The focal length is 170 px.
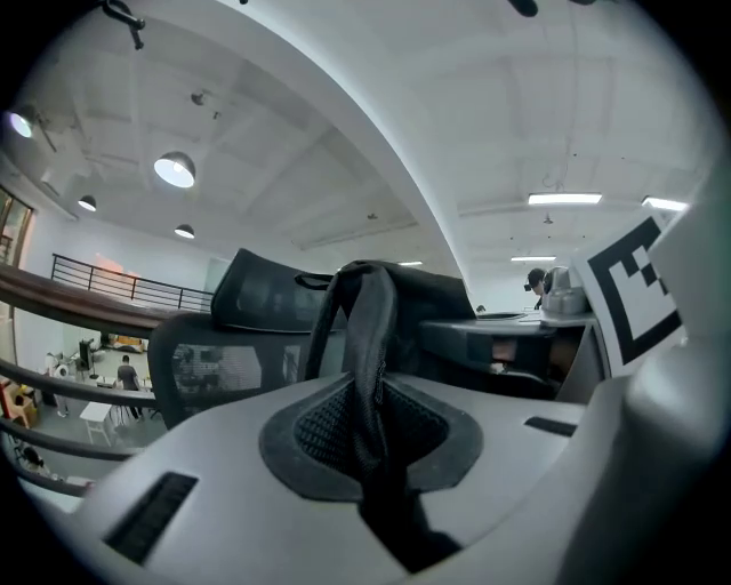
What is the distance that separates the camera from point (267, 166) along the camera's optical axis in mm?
2585

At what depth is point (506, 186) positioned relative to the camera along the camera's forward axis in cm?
233.5

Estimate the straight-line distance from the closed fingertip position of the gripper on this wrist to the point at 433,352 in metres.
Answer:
0.054

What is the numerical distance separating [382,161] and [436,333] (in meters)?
1.343

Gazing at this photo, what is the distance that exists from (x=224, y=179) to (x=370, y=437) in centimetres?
462.1

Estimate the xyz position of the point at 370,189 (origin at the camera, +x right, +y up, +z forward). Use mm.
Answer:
(130, 2015, 3167)

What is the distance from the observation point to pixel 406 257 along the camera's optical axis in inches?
229.15

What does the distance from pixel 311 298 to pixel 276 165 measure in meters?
3.527

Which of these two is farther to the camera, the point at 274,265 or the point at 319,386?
the point at 274,265

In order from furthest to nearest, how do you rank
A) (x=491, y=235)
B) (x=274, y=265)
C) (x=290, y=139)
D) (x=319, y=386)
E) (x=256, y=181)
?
(x=491, y=235)
(x=256, y=181)
(x=290, y=139)
(x=274, y=265)
(x=319, y=386)

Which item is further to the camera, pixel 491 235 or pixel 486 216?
pixel 491 235

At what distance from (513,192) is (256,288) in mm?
4127

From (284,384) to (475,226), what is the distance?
15.487 ft

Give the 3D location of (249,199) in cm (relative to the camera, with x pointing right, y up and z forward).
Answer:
(-281.2, 221.9, 349.8)

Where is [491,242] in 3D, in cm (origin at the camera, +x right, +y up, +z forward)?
(353.4, 129.7, 405.8)

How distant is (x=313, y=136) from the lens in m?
2.077

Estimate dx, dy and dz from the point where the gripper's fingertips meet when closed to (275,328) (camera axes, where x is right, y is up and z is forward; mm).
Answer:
(-190, -27, 218)

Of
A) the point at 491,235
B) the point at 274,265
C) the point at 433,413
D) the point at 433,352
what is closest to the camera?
the point at 433,413

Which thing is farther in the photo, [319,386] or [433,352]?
[433,352]

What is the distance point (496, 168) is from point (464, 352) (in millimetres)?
3484

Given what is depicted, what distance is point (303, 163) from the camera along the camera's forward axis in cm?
262.8

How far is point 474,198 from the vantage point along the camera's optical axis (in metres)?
2.845

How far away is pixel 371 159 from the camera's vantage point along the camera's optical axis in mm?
1059

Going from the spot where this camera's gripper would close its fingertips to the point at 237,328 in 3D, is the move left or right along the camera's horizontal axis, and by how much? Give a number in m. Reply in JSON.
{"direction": "left", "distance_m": 0.234}

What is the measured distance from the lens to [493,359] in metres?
0.094

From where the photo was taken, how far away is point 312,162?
102.55 inches

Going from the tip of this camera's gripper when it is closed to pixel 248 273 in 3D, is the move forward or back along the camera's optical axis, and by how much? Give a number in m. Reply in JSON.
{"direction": "forward", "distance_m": 0.172}
